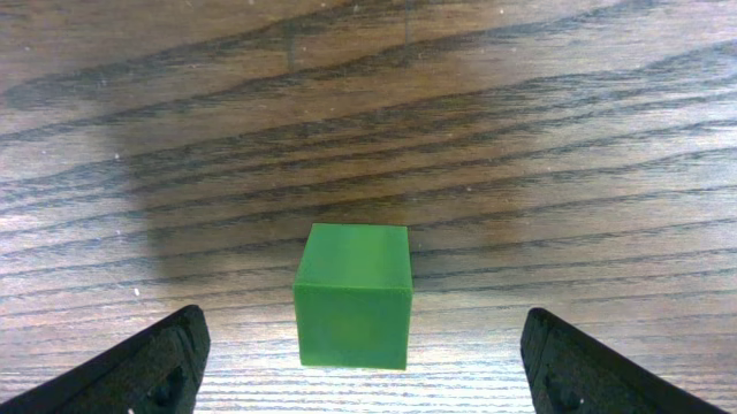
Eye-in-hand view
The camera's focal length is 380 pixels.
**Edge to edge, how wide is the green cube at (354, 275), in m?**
0.025 metres

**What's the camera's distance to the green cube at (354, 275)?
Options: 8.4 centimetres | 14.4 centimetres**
8.4 centimetres

